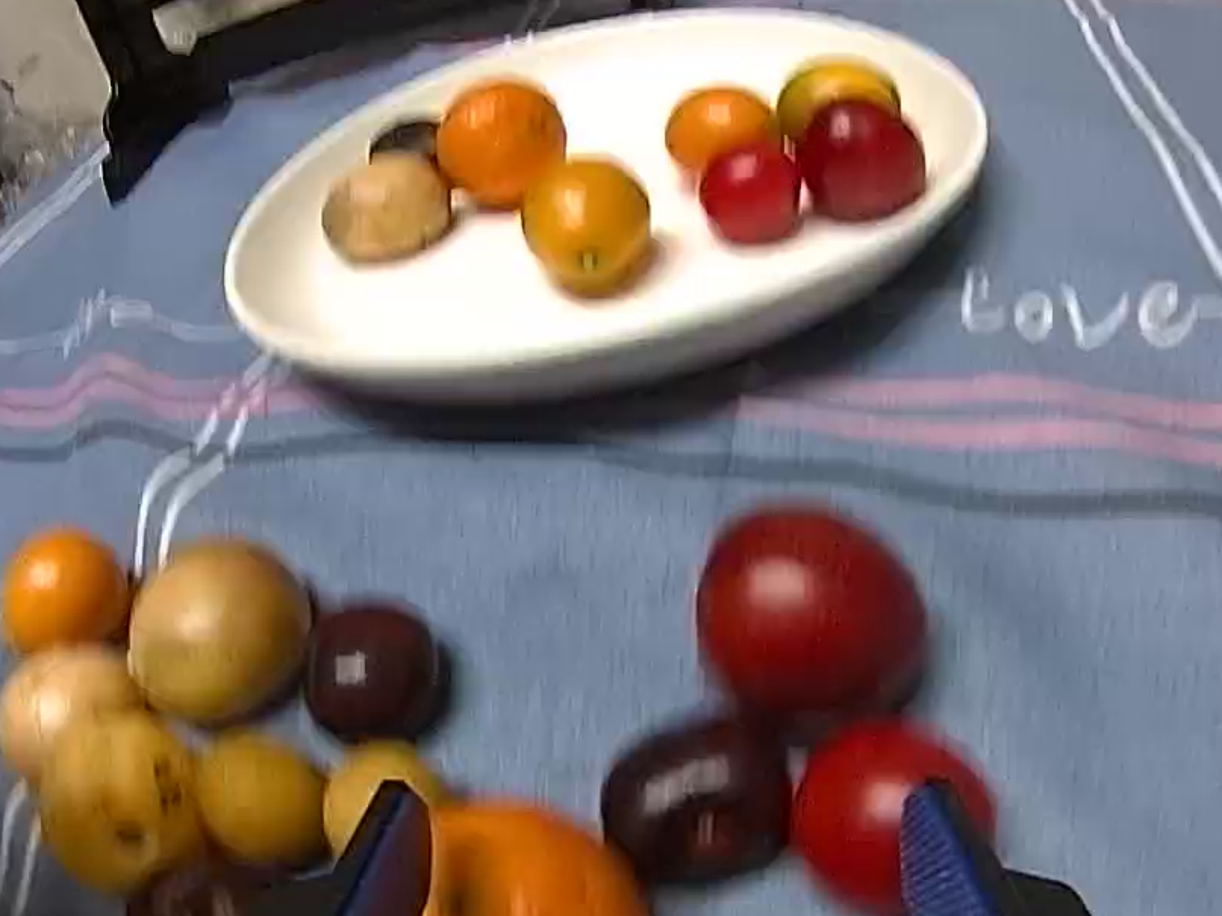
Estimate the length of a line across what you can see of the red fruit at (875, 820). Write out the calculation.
Actual size: about 2.9 cm
Endpoints: (812, 876), (955, 750)
Apparent size = sqrt((955 - 812)^2 + (876 - 750)^2) = 191 px
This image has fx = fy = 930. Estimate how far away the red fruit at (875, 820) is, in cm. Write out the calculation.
Depth = focal length * actual size / apparent size = 930 * 2.9 / 191 = 14.1 cm
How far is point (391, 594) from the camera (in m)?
0.211
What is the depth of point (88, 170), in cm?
50.5
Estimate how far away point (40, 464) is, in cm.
28.5
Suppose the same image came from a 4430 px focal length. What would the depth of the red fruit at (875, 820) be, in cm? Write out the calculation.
Depth = focal length * actual size / apparent size = 4430 * 2.9 / 191 = 67.3 cm
